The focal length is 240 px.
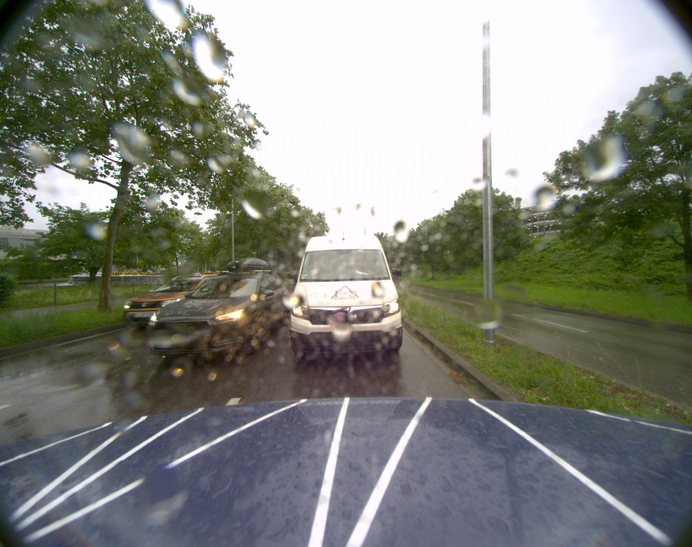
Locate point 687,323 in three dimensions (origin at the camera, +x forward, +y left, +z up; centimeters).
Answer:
(729, -1021, -140)

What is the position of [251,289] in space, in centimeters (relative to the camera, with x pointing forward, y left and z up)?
(626, 247, -34)

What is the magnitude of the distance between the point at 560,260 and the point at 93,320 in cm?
3387

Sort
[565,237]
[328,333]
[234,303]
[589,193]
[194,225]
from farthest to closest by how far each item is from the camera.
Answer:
[194,225] → [565,237] → [589,193] → [234,303] → [328,333]

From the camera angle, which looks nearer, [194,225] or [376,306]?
[376,306]

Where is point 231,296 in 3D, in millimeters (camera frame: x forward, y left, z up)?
(6465, 3074, -531)

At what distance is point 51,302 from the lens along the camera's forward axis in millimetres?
14275

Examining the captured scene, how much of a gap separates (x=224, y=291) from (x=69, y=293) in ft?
64.2

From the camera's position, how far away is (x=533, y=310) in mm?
12584

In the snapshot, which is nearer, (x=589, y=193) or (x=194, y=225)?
(x=589, y=193)

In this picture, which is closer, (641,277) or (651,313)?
(651,313)

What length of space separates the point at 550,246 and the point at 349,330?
33286 mm

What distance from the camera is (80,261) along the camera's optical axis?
24.7 m

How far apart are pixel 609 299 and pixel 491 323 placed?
13.3 meters

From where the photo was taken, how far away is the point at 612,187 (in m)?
9.23

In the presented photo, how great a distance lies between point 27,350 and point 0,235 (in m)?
76.4

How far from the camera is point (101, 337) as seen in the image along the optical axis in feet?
23.6

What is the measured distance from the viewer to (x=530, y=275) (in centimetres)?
2412

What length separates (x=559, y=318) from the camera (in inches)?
445

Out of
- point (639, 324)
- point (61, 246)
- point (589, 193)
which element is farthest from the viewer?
point (61, 246)

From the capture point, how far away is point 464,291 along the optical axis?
20554 mm

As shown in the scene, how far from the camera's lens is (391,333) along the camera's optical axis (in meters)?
3.86

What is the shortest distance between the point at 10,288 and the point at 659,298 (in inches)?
1331
